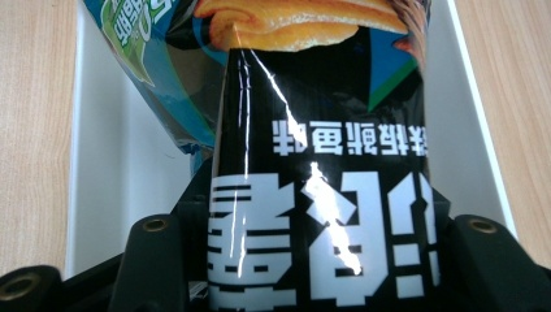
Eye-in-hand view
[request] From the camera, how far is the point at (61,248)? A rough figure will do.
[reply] 16 cm
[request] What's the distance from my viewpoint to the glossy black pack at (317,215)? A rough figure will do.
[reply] 6 cm
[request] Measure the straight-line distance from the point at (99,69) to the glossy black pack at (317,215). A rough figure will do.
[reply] 17 cm
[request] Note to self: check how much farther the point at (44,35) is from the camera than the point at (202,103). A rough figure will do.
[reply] 9 cm
